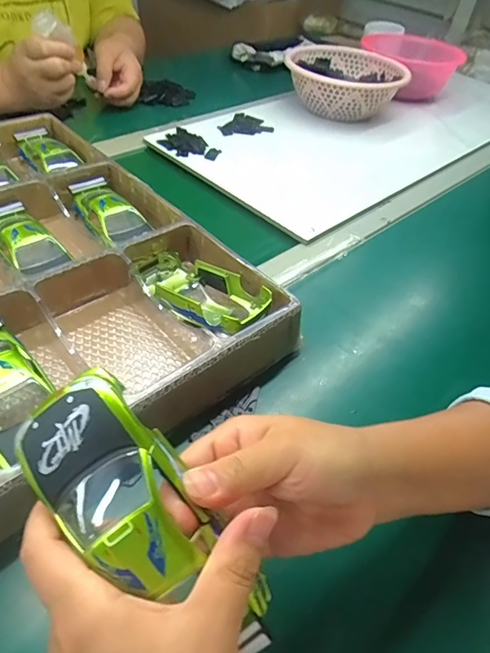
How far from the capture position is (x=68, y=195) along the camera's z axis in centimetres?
47.7

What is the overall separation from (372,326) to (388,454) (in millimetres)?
217

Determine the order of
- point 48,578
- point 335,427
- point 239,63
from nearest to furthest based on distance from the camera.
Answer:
point 48,578 < point 335,427 < point 239,63

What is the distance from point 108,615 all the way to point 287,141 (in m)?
0.76

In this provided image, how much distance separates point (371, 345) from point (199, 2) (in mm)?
1225

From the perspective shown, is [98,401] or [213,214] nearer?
[98,401]

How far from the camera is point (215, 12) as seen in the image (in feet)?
3.88

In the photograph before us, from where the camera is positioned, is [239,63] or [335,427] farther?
[239,63]

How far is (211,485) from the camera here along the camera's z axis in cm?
18.5

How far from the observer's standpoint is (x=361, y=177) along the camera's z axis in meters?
0.87

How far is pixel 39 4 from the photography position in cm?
70.3

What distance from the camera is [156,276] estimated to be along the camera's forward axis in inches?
16.35

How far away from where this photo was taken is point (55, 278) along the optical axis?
0.36 metres

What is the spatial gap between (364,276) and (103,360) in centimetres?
28.1

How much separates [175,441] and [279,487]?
0.15m

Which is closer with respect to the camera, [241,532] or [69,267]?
[241,532]

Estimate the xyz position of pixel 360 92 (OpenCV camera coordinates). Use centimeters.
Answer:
(17.4, -35.3, 66.7)

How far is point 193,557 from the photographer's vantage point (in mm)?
174

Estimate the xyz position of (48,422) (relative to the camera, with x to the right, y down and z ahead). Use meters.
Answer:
(-0.083, 0.041, 0.187)

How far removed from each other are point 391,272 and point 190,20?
3.861 ft

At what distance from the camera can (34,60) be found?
563 mm

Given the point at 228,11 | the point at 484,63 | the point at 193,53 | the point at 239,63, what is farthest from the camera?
the point at 193,53

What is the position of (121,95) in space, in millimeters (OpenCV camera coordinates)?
(-190, -355, 682)
